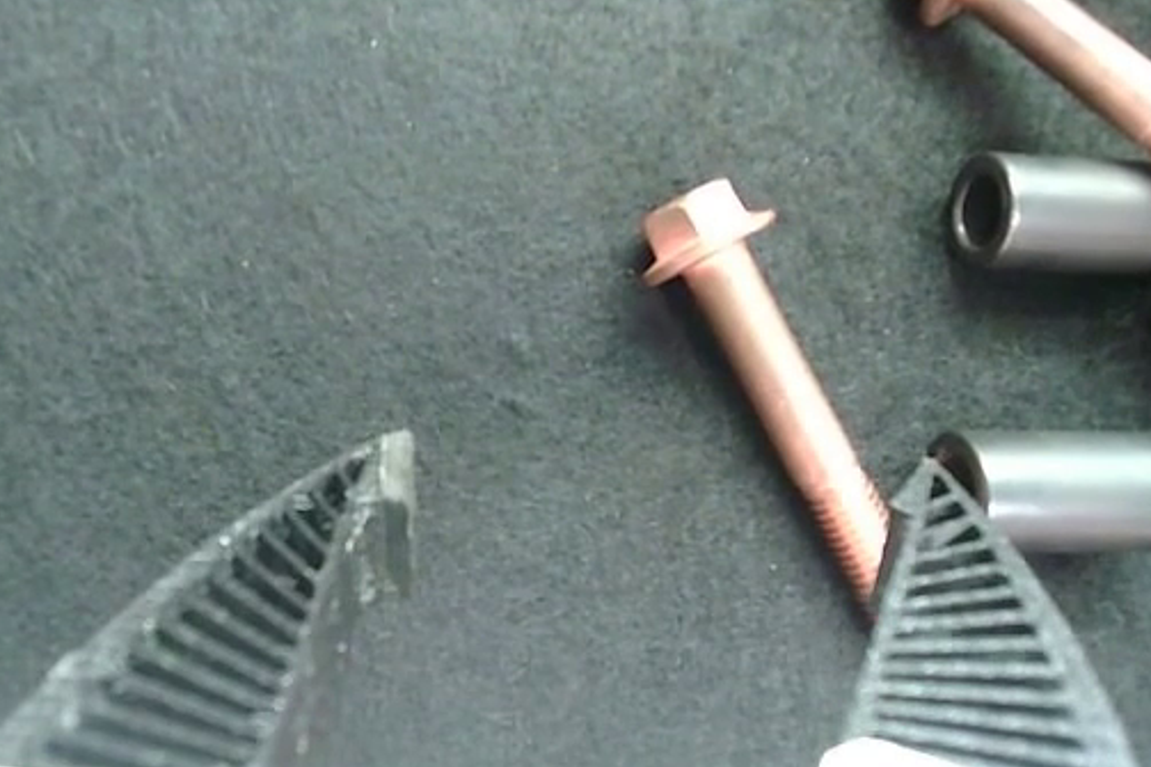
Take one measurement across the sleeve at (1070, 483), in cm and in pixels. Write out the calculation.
Actual size ≈ 1.7 cm
Opposite edges: (1070, 431), (1070, 552)
Size in the image = 552 − 431 = 121 px
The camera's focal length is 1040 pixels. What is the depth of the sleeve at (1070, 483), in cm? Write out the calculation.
Distance from the camera = focal length × actual size ÷ size in the image = 1040 × 1.7 ÷ 121 = 14.6 cm
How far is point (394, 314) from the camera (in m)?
0.157
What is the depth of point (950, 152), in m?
0.171
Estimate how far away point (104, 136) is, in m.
0.157
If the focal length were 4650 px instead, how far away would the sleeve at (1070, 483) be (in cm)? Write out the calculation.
Distance from the camera = focal length × actual size ÷ size in the image = 4650 × 1.7 ÷ 121 = 65.3 cm
